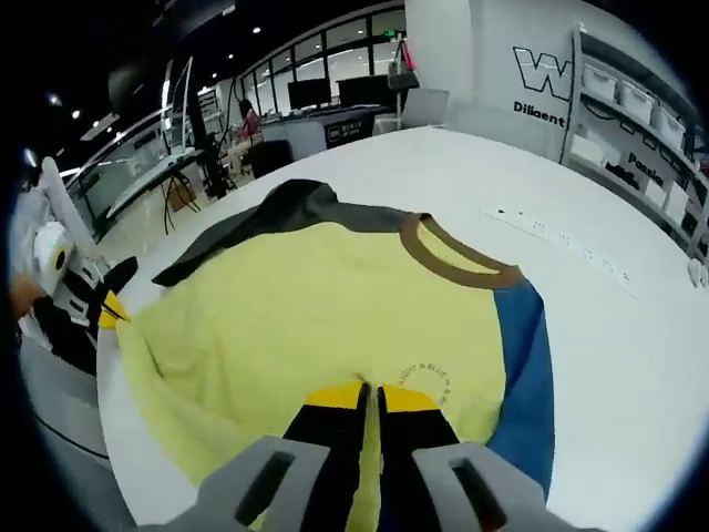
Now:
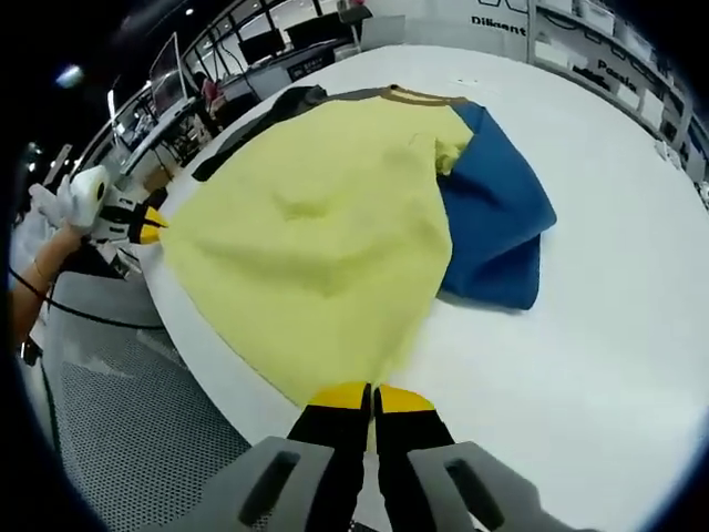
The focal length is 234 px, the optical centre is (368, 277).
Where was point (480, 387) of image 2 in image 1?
out of view
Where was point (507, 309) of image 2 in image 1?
out of view
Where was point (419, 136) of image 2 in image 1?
hidden
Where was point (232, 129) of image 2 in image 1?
[230, 203]
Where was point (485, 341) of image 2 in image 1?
out of view
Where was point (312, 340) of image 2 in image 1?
out of view
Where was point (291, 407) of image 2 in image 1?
out of view
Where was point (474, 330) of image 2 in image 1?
out of view
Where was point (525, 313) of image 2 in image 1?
out of view
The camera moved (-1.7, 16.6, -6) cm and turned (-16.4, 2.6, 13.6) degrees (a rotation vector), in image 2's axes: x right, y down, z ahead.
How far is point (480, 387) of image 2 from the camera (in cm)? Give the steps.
Match in image 1: out of view, so can't triangulate
Depth by eye ~ 11.1 cm
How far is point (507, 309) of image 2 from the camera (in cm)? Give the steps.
Match in image 1: out of view, so can't triangulate
Depth by eye ~ 12.7 cm
